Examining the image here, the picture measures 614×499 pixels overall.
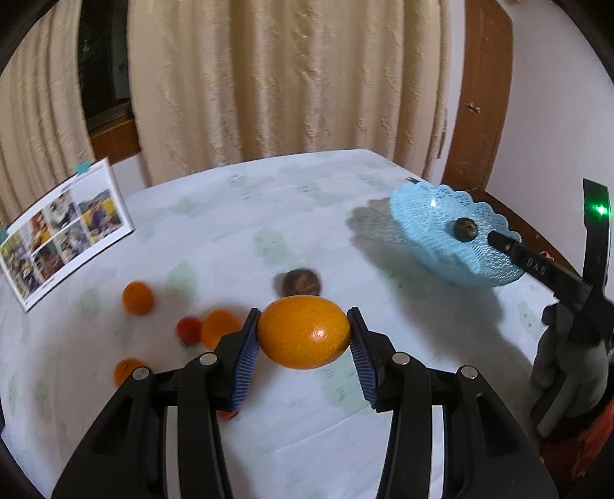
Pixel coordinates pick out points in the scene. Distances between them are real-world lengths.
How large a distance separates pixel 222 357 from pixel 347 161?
52.9 centimetres

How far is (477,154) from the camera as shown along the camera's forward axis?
4.711 ft

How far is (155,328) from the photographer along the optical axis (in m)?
0.205

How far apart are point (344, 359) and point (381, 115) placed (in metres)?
0.891

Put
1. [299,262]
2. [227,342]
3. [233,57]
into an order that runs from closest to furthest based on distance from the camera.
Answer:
[227,342] → [299,262] → [233,57]

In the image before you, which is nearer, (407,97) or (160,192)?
(160,192)

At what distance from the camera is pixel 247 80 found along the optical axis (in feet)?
1.679

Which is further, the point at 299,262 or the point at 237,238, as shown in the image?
the point at 237,238

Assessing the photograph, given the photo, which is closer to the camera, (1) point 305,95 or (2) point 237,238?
(2) point 237,238

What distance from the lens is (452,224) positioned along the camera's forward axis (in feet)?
1.075

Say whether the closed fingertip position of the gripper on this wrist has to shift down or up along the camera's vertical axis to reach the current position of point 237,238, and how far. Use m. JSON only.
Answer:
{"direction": "up", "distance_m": 0.056}

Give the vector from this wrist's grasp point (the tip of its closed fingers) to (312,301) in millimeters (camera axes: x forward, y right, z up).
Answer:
(-23, 4, 12)

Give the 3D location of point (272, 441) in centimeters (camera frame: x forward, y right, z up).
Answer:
(13.8, -2.5, -14.4)

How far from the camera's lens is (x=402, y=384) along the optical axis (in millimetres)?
63

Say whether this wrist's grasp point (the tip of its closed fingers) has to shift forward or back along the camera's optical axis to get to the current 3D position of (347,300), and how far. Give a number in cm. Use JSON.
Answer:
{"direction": "forward", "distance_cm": 11.0}

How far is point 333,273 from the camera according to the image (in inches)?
10.54

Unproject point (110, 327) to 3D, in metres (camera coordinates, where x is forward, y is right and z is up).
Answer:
(0.197, -0.229, -0.087)

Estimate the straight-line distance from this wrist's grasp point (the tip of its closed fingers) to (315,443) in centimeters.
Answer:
11.1

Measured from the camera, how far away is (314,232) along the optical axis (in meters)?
0.325

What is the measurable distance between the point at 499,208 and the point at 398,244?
2433 mm

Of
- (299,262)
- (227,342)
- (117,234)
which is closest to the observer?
(227,342)

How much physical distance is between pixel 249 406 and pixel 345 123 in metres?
0.890

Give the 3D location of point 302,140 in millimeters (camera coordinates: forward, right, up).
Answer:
(692, -6, 359)

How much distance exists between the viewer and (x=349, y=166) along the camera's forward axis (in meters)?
0.500

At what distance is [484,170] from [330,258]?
2.302 m

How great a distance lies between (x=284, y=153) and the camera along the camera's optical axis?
2.489 ft

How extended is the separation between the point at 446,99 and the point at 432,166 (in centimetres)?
34.1
